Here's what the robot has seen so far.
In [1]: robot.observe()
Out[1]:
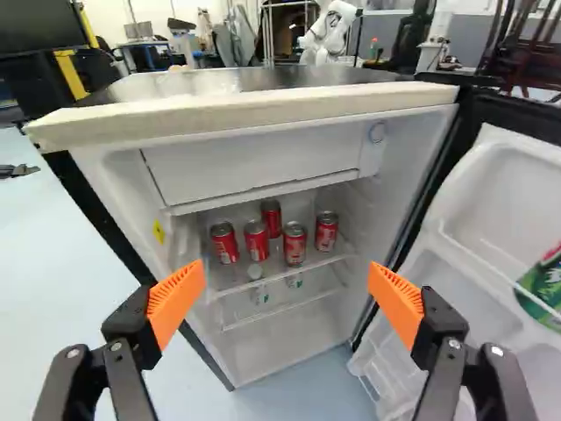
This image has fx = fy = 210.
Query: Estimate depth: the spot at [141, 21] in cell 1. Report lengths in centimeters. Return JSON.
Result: {"answer_cm": 448.8}
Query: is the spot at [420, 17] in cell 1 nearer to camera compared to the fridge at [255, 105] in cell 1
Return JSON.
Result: {"answer": false}
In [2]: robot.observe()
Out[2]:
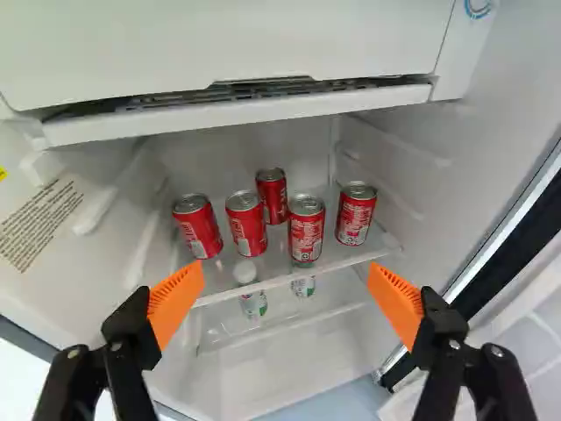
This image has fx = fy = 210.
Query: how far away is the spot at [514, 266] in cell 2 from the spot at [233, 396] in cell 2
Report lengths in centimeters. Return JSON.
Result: {"answer_cm": 59.8}
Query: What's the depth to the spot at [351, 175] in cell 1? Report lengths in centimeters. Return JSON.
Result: {"answer_cm": 40.5}
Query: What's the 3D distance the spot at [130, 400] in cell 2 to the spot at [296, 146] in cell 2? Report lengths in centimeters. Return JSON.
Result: {"answer_cm": 47.4}
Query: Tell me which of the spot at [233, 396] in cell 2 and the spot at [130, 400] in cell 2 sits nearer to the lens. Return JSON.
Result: {"answer": "spot at [130, 400] in cell 2"}
